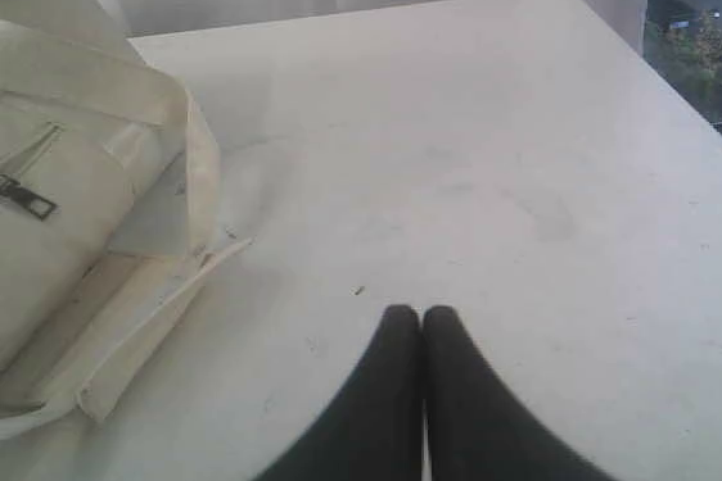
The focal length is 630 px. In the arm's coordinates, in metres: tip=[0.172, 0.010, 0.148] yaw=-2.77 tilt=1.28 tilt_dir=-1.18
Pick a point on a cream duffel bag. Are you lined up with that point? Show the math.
Cream duffel bag: at (109, 157)
Spot straight below the gripper: below the image
Error right in the image ≈ -0.191 m
Error up in the image ≈ 0.248 m
Image right, in the arm's axes = (cos(yaw), sin(yaw)) = (cos(-2.77), sin(-2.77)) = (-0.932, -0.363)
Image up, in the arm's axes = (-sin(yaw), cos(yaw)) = (0.363, -0.932)
Move = error right × image right + error up × image up = -0.191 × (-0.932, -0.363) + 0.248 × (0.363, -0.932) = (0.268, -0.162) m
Goal = tip + move = (0.172, 0.010) + (0.268, -0.162) = (0.440, -0.152) m
Length of the move = √(0.268² + (-0.162)²) = 0.313 m
Lined up (within 0.02 m)? 0.313 ≥ 0.02, so no
